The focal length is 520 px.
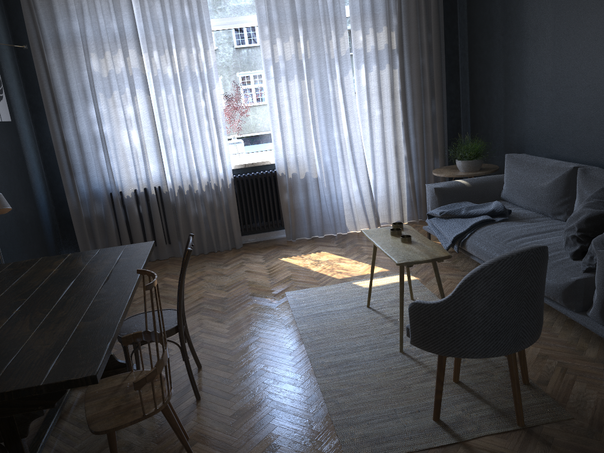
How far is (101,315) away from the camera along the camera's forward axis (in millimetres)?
2061

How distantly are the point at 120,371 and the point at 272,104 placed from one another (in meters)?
2.99

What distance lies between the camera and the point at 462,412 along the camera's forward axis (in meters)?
2.37

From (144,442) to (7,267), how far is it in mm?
1294

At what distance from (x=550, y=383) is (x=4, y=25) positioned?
509 cm

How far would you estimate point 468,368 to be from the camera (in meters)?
2.71

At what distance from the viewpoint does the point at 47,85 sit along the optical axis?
4733 millimetres

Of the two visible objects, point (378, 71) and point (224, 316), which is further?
point (378, 71)

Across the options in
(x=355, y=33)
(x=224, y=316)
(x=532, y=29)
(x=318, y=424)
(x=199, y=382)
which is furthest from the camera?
(x=355, y=33)

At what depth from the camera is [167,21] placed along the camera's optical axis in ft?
15.5

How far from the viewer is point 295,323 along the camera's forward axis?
3.49 m

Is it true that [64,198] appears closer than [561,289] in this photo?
No

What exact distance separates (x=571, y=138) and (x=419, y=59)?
1.82m

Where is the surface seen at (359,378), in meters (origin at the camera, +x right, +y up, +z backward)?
(0.30, -0.75, -2.74)

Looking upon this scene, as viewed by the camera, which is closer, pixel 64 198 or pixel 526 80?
pixel 526 80

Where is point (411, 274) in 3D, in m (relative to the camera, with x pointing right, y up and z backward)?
(0.86, -0.31, -4.10)

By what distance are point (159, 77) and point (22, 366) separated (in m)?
3.71

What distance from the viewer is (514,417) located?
2293 millimetres

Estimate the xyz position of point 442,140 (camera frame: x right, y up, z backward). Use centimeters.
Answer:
(145, 97, -541)

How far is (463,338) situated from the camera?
2.11 m

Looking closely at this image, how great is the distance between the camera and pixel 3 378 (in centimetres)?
164

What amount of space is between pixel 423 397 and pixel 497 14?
3.64 meters

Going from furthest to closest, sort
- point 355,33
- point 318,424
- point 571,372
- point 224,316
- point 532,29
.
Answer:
point 355,33, point 532,29, point 224,316, point 571,372, point 318,424
